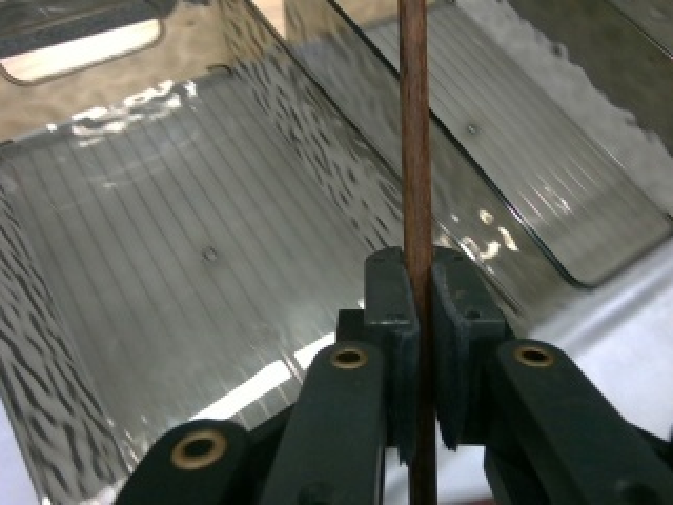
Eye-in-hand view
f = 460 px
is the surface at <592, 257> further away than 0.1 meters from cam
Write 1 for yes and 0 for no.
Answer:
1
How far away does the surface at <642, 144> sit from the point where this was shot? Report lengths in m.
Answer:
That's 0.267 meters.
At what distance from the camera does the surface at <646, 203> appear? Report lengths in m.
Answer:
Approximately 0.277 meters.
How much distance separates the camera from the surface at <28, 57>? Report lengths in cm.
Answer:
It's 25.2 centimeters away.
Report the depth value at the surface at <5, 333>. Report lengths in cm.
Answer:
I'd say 16.5 centimeters.
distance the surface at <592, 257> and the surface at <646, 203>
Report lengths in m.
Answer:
About 0.063 meters apart.
